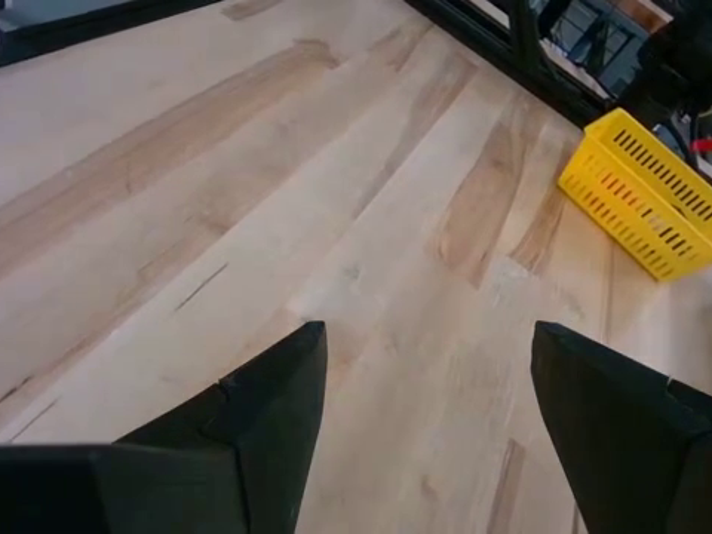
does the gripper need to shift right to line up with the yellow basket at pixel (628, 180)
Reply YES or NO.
YES
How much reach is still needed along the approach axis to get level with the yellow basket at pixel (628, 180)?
287 millimeters from the fingertips.
